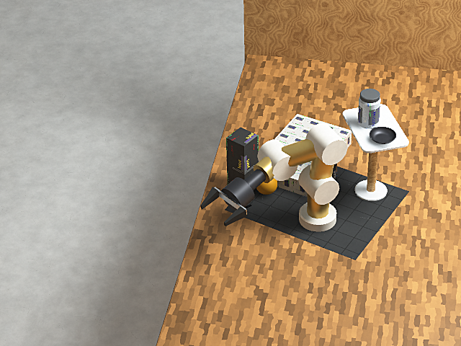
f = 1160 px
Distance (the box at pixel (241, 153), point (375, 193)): 0.44m.
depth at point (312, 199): 3.42m.
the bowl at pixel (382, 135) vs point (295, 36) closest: The bowl at pixel (382, 135).
